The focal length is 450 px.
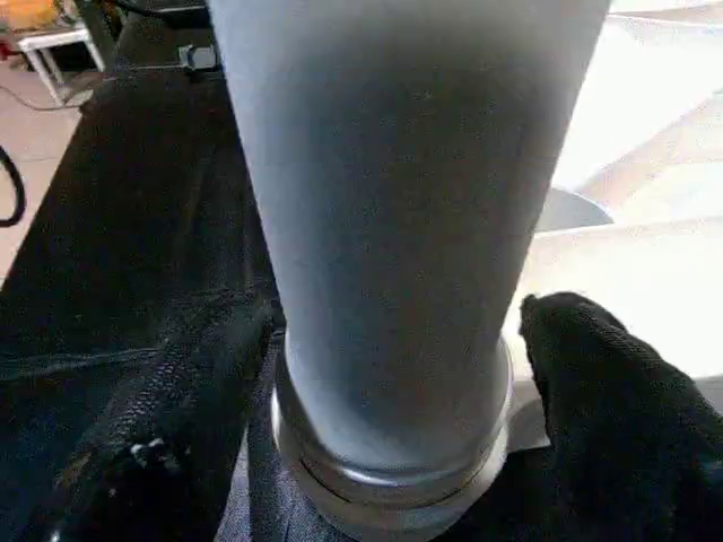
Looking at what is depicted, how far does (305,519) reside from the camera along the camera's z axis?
0.151 m

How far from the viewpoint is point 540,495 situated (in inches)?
6.06

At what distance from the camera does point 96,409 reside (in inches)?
7.32

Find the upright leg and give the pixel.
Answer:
[383, 226]
